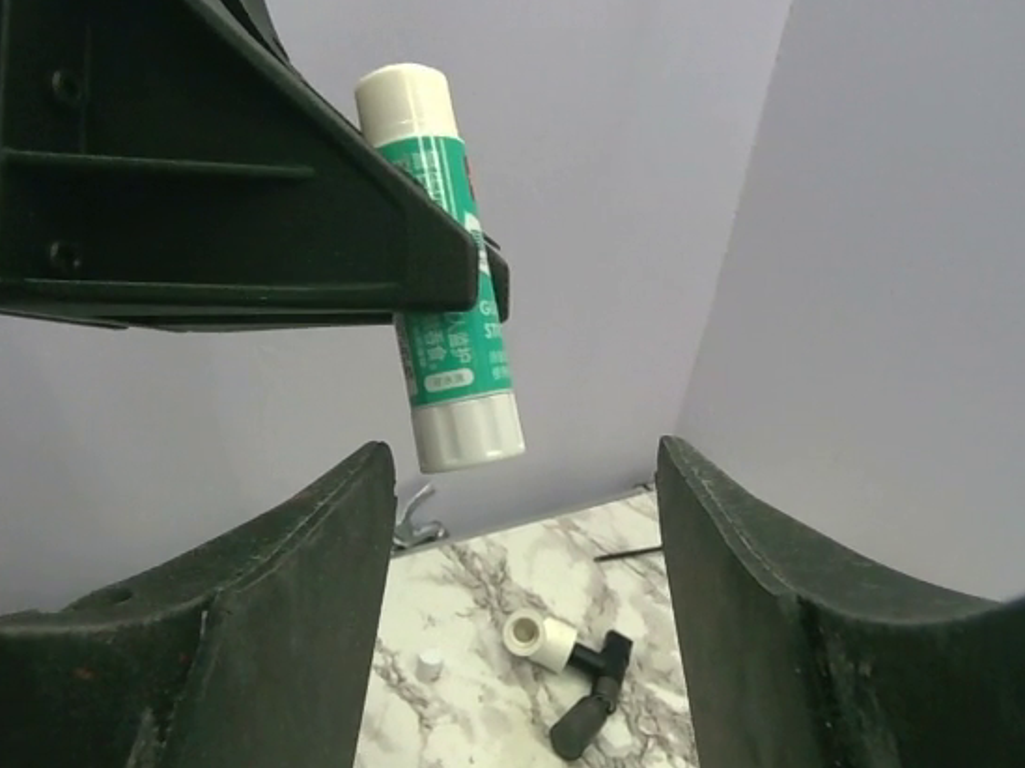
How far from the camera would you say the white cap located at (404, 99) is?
The white cap located at (404, 99) sits about 13.1 cm away.
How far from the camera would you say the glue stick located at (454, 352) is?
The glue stick located at (454, 352) sits about 12.7 cm away.
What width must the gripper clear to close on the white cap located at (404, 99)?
Best guess: 1.7 cm.
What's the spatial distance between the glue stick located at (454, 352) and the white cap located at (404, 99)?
It's about 4.7 cm.
